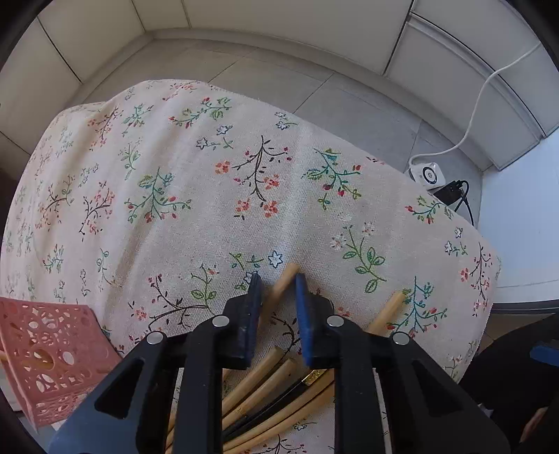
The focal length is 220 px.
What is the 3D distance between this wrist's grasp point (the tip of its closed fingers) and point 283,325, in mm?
26

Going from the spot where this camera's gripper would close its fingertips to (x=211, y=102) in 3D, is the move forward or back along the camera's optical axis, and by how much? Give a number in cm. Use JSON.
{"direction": "forward", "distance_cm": 2.4}

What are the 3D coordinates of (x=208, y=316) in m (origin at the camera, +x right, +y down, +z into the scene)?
(-0.043, 0.054, 0.119)

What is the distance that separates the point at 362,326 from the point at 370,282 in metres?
0.03

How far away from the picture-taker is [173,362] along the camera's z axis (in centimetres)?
6.3

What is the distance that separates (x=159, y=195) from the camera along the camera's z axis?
5.40 inches

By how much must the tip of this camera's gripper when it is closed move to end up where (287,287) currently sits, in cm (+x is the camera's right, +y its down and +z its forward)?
(0.5, 0.0, -0.8)

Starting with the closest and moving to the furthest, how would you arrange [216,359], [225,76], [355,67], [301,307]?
1. [216,359]
2. [301,307]
3. [355,67]
4. [225,76]

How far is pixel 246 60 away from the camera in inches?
21.03

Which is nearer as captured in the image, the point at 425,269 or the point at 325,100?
the point at 425,269

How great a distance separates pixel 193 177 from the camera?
14.0 centimetres

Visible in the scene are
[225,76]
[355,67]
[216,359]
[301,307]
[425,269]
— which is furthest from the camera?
[225,76]

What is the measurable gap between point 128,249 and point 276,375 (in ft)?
0.43

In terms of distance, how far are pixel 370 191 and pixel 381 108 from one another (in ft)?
1.67

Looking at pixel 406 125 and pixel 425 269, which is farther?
pixel 406 125

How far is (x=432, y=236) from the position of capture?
5.00 inches

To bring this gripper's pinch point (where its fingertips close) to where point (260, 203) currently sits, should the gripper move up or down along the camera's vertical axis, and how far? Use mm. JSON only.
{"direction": "up", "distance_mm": 50}

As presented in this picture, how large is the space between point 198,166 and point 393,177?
141 mm

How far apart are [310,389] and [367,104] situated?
2.025 feet

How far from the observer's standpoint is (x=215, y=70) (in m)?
0.53

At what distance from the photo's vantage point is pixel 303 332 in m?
0.08

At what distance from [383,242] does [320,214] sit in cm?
4.5

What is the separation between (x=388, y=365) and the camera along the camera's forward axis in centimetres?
6.1

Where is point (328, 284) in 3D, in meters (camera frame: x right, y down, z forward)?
(0.029, 0.034, 0.123)

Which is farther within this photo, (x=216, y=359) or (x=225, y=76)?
(x=225, y=76)

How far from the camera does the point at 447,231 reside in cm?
12.7

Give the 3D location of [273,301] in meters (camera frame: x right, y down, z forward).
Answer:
(-0.003, 0.043, 0.120)
